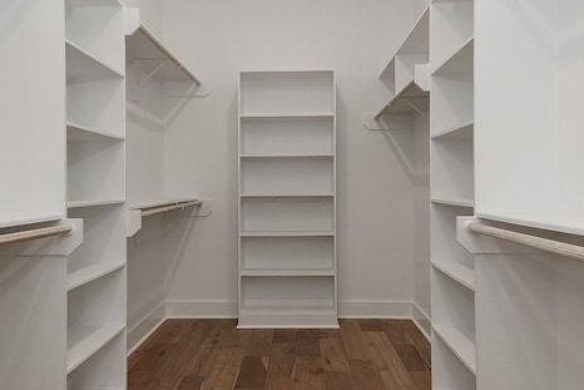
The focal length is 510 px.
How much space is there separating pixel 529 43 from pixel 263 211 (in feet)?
8.32

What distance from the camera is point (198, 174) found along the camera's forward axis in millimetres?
4107

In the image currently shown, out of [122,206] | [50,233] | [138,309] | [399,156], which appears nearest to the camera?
[50,233]

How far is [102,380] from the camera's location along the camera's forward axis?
2.31 metres

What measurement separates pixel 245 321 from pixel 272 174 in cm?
115

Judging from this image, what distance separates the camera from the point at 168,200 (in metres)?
3.69

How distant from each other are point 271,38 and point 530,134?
2662mm

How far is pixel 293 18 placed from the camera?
13.4 feet

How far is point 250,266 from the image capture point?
403 centimetres

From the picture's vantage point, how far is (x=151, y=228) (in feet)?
12.1

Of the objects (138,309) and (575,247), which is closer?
(575,247)

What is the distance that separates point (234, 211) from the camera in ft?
13.5

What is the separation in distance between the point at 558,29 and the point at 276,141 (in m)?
2.45

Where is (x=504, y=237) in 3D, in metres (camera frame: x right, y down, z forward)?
(0.63, 0.13, 1.55)

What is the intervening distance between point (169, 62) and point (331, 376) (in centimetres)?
224

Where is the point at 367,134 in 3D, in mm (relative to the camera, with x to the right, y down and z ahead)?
(597, -477, 4087)

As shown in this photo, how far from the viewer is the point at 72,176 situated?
228 centimetres

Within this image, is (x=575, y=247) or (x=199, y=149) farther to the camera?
(x=199, y=149)

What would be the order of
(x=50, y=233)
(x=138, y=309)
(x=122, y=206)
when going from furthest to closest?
(x=138, y=309), (x=122, y=206), (x=50, y=233)

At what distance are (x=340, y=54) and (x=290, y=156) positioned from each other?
977mm

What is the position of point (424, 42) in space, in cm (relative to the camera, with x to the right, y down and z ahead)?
(79, -92, 313)

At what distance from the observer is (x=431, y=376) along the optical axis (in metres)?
2.65
